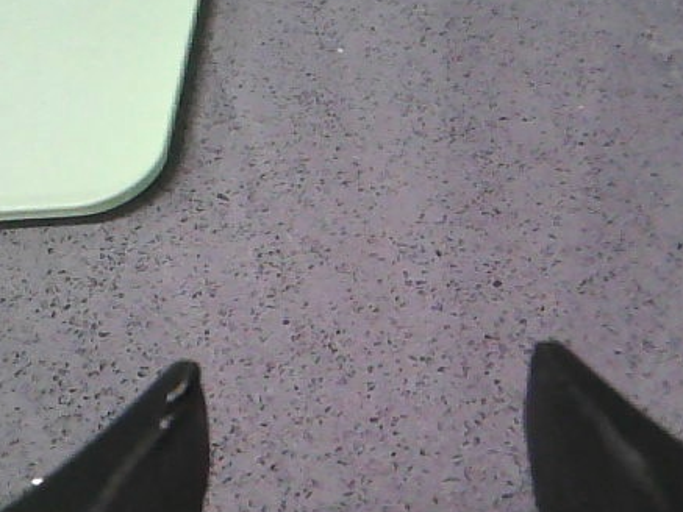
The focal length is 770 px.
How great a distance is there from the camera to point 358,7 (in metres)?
0.42

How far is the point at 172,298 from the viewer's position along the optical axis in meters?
0.31

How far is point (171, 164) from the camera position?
353 mm

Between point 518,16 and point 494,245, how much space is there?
15.8 centimetres

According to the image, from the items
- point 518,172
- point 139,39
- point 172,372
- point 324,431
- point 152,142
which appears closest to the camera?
point 172,372

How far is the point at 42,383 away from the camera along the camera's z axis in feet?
0.95

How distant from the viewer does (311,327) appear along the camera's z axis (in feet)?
0.96

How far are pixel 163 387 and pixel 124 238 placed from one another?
23.5 centimetres

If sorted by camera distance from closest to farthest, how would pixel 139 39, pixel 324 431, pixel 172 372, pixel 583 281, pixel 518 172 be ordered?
1. pixel 172 372
2. pixel 324 431
3. pixel 583 281
4. pixel 518 172
5. pixel 139 39

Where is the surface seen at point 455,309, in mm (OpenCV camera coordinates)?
(43, 20, 291)

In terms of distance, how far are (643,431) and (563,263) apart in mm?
219

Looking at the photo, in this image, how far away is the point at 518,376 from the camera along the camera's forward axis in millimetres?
272

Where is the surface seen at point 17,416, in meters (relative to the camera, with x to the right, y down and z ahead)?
(-0.114, 0.056, 0.281)

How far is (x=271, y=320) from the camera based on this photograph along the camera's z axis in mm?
296

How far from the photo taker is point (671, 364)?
26.9 cm

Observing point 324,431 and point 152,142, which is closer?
point 324,431

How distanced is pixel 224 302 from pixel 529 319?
116mm

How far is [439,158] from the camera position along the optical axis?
34.0cm

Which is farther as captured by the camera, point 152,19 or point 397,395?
point 152,19

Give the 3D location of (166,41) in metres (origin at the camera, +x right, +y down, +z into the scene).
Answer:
(-0.094, -0.115, 0.409)

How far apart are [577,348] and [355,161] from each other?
0.13 metres

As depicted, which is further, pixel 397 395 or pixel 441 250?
pixel 441 250

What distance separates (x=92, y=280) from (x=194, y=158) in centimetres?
7.4
